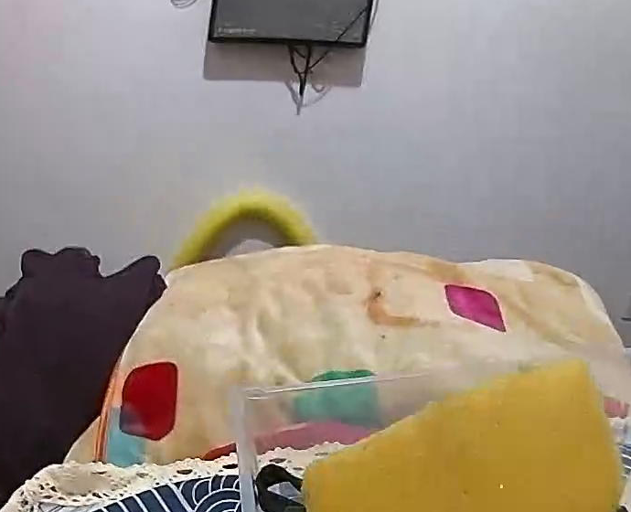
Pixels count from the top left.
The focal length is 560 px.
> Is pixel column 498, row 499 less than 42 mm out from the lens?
No.
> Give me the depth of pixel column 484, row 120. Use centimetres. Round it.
151 cm.
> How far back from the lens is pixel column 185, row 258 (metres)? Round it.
It's 1.55 m away.
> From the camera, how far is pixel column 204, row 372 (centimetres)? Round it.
Pixel column 204, row 372 sits about 62 cm away.
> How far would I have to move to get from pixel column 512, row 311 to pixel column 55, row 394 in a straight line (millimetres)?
Somewhere around 634 mm.
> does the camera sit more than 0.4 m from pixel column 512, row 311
Yes.
